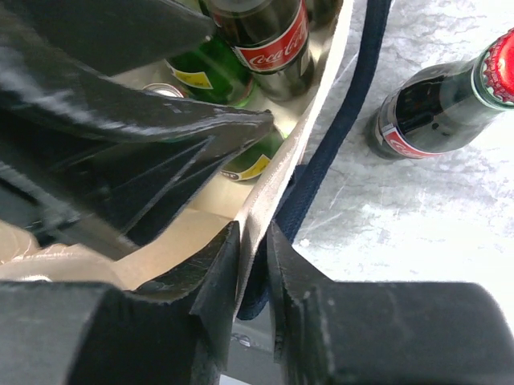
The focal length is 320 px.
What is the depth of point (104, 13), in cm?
12.5
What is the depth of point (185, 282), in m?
0.078
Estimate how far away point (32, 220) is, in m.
0.100
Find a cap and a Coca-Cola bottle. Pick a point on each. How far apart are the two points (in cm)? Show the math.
Cap: pixel (499, 72), depth ≈ 10.8 cm
Coca-Cola bottle: pixel (448, 102), depth ≈ 15.3 cm
Difference in the image plane ≈ 0.9 cm
Depth difference = 15.3 - 10.8 = 4.5 cm
Total distance = sqrt(difference in the image plane^2 + depth difference^2) = sqrt(0.9^2 + 4.5^2) = 4.6 cm
